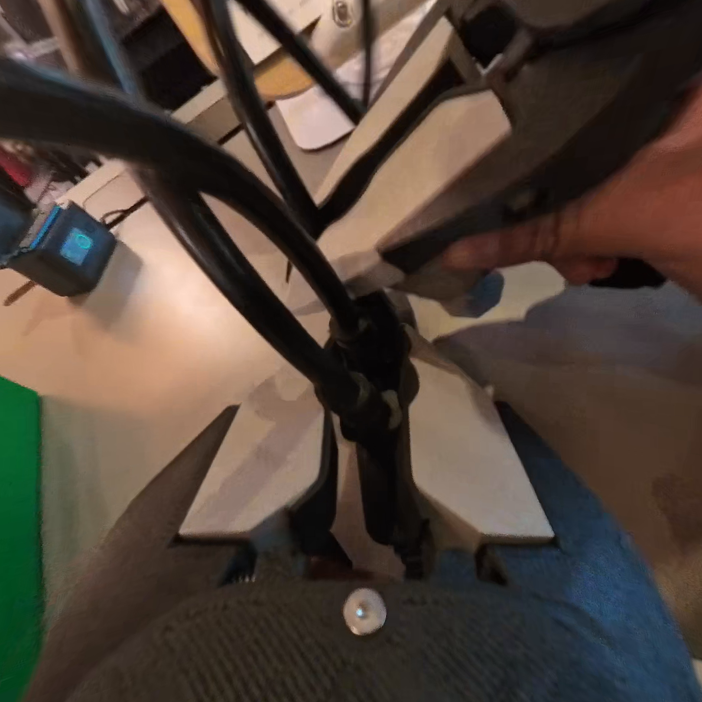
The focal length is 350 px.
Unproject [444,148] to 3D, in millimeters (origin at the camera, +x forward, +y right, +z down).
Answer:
(85, 23, -48)

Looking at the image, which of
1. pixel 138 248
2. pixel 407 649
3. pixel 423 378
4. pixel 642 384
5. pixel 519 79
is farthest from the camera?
pixel 138 248

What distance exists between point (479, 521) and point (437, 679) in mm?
27

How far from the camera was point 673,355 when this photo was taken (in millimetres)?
144

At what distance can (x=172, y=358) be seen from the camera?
26.4 centimetres

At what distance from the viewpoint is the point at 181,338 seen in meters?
0.271

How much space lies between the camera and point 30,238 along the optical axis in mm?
320

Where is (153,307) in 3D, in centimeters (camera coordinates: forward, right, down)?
(30.5, -16.5, -3.4)

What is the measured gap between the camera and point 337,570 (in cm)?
15.0

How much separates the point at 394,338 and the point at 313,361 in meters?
0.047

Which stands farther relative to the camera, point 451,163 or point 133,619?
point 451,163

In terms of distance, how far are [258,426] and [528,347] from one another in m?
0.140

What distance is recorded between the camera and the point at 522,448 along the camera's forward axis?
78mm

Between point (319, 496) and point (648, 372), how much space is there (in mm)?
157

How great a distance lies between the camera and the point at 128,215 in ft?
1.367

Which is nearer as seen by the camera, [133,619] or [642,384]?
[133,619]

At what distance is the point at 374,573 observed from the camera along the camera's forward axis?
0.145 m

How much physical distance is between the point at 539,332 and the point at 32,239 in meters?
0.402

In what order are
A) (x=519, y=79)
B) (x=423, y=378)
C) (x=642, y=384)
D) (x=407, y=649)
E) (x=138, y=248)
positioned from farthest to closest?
(x=138, y=248) → (x=642, y=384) → (x=423, y=378) → (x=519, y=79) → (x=407, y=649)

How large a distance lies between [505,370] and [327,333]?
10.7cm

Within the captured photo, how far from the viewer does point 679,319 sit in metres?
0.150

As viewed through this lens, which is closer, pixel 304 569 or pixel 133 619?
pixel 133 619

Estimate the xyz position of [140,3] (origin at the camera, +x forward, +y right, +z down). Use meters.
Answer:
(1.364, -0.750, -1.234)
